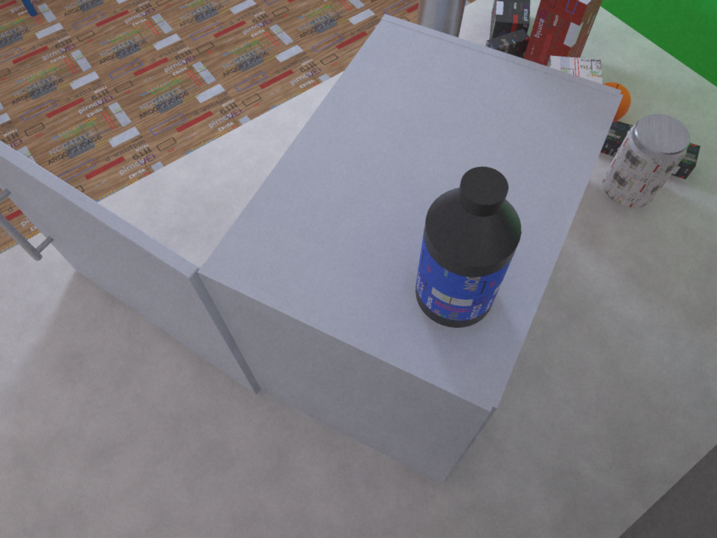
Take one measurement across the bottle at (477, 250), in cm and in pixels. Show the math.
True span ≈ 6.3 cm
Opposite edges: (424, 228), (509, 263)
Span in pixels = √((509 − 424)² + (263 − 228)²) = 92 px
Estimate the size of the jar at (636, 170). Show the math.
True span ≈ 14.9 cm
Opposite edges: (615, 201), (674, 118)
Span in pixels = √((674 − 615)² + (201 − 118)²) = 102 px
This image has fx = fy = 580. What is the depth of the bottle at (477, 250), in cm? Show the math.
Depth = focal length × true span / span in pixels = 580 × 6.3 / 92 = 39.7 cm
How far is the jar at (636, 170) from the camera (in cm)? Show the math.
Depth = focal length × true span / span in pixels = 580 × 14.9 / 102 = 84.7 cm
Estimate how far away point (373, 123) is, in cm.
59.2
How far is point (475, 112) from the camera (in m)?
0.597
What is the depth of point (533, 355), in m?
0.837
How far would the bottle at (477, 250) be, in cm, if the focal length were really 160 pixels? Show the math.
Depth = focal length × true span / span in pixels = 160 × 6.3 / 92 = 11.0 cm
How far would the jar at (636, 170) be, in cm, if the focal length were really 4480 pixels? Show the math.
Depth = focal length × true span / span in pixels = 4480 × 14.9 / 102 = 654.4 cm
